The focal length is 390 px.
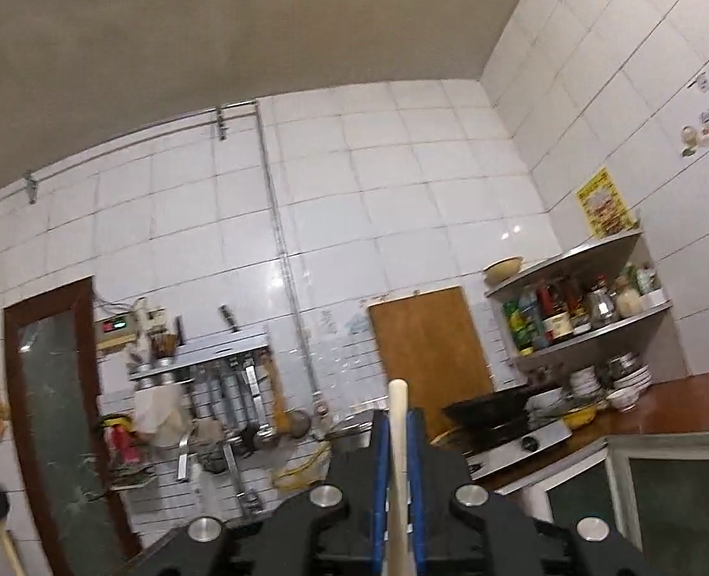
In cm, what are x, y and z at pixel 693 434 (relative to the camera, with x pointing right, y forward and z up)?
(79.1, 61.7, -33.3)

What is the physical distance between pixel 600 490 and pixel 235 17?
229.3 centimetres

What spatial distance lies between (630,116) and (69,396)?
2.668 metres

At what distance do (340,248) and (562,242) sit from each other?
1141 mm

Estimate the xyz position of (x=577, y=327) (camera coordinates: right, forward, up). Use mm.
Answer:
(889, 1393, -147)

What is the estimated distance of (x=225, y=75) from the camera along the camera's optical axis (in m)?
1.719

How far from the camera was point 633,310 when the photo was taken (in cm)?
121.9

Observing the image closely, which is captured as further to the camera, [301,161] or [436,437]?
[301,161]

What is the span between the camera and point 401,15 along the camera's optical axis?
1615 mm

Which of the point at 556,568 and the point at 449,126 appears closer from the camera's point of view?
the point at 556,568

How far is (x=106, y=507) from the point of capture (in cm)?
125.3

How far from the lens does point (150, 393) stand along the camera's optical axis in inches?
50.45

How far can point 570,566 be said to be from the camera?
0.054 meters

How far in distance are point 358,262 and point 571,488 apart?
1206 millimetres

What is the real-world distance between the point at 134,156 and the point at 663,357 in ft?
8.826

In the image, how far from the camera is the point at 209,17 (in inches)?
53.62

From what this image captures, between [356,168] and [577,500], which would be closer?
[577,500]

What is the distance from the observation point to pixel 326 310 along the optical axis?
63.13 inches

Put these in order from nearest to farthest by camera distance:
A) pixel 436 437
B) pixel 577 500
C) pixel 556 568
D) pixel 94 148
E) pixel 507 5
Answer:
pixel 556 568
pixel 577 500
pixel 436 437
pixel 507 5
pixel 94 148

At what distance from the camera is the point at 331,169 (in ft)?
6.004

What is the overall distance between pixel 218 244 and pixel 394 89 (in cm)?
132.3

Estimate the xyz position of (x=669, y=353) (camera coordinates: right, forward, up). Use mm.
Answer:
(1278, 1210, -246)

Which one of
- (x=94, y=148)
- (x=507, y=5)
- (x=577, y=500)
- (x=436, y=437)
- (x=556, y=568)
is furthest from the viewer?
(x=94, y=148)
